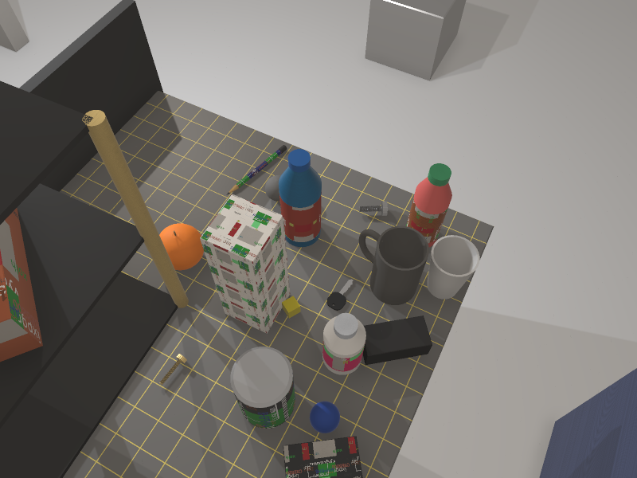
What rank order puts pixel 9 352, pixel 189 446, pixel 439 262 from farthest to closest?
pixel 439 262, pixel 189 446, pixel 9 352

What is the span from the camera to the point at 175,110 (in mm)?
1019

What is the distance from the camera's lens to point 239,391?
628mm

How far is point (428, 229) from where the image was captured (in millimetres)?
813

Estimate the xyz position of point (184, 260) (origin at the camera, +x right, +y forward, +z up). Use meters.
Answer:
(-0.197, 0.795, -0.032)

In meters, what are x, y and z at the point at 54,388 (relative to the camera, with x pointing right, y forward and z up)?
(-0.356, 0.732, -0.202)

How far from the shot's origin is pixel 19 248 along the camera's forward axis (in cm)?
61.1

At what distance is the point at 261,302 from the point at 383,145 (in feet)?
4.126

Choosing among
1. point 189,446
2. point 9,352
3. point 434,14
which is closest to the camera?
point 9,352

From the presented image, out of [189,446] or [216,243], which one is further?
[189,446]

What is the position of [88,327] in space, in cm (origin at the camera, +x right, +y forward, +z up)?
(-33.0, 77.9, -12.6)

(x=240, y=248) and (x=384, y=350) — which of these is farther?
(x=384, y=350)

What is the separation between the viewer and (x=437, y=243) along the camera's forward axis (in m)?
0.763

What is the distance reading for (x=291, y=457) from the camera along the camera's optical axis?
0.670 meters

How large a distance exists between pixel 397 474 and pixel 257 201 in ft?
2.601

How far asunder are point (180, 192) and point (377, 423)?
1.611 feet

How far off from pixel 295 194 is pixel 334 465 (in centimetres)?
35.3

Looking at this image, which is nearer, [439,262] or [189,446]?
[189,446]

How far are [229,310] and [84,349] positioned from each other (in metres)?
0.209

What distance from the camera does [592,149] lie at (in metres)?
1.848

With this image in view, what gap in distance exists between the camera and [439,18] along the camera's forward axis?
1802mm

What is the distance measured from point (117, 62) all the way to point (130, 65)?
0.033 metres

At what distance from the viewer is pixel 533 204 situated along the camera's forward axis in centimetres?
172.3
